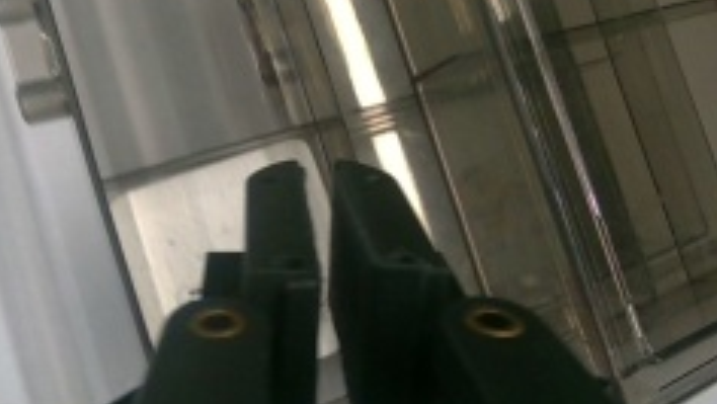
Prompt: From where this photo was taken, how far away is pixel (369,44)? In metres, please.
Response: The depth is 0.169 metres.

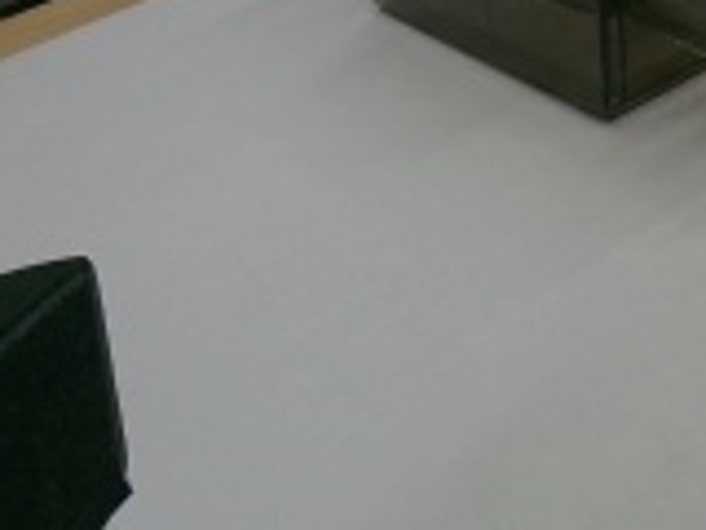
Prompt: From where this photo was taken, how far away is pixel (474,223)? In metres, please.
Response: The depth is 0.267 metres.

